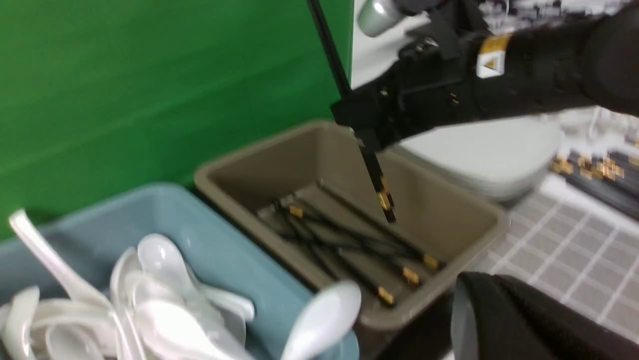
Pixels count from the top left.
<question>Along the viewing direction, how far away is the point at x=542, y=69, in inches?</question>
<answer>It's roughly 10.3in from the lens.</answer>
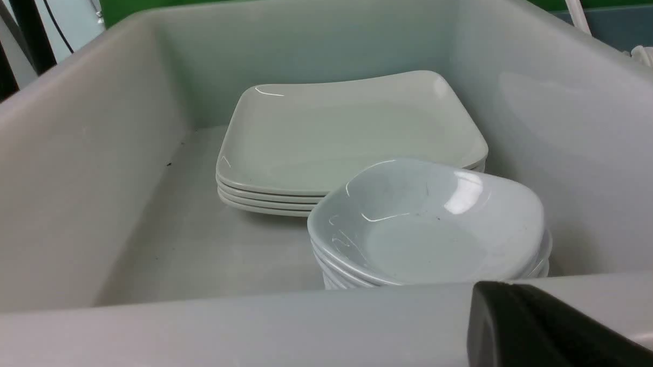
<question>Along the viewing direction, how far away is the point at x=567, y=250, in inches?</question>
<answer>It's roughly 13.4in from the lens.</answer>
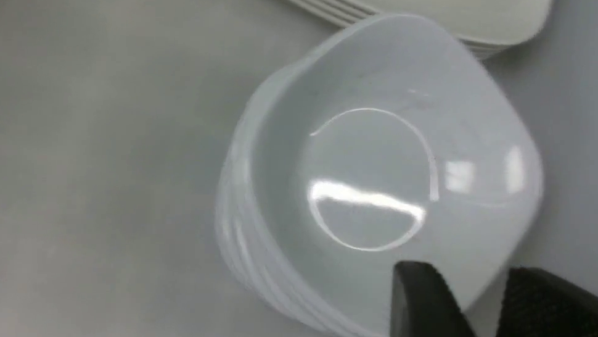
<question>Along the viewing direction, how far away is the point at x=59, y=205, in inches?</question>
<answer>It's roughly 10.2in from the lens.</answer>
